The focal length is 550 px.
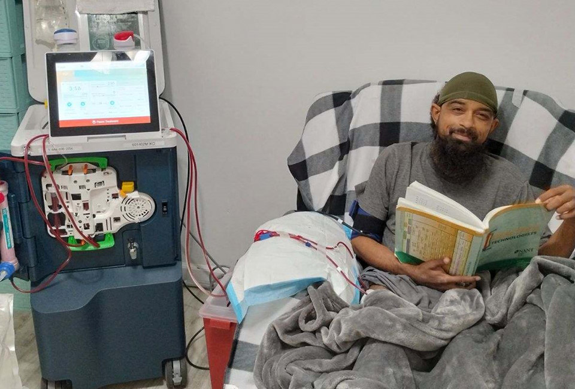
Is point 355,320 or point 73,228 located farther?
point 73,228

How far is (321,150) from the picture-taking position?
169 centimetres

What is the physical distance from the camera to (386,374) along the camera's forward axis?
3.43ft

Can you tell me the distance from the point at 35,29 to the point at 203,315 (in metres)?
0.99

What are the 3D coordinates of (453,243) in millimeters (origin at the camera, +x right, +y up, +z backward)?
(382, -113, -1265)

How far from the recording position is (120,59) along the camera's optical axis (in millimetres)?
1441

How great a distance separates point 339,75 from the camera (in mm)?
1835

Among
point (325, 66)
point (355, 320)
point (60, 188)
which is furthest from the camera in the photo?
point (325, 66)

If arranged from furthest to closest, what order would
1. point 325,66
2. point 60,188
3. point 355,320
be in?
point 325,66 → point 60,188 → point 355,320

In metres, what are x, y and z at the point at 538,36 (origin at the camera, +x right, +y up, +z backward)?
(0.75, 0.48, -1.65)

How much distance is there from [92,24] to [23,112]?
371 mm

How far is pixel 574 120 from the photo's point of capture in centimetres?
150

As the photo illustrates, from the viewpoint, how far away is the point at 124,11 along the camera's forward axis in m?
1.69

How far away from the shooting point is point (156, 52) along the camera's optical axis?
1729 millimetres

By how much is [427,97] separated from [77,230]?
3.50ft

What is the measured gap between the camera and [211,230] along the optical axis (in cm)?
218

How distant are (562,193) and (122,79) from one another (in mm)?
1143

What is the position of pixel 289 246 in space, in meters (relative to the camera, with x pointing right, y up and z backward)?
(0.01, -0.13, -1.37)

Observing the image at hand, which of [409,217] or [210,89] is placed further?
[210,89]

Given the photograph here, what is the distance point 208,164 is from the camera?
2.06 meters

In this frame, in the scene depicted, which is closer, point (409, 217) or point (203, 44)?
point (409, 217)

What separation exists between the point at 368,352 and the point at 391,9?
1.11 m

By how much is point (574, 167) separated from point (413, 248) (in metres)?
0.51
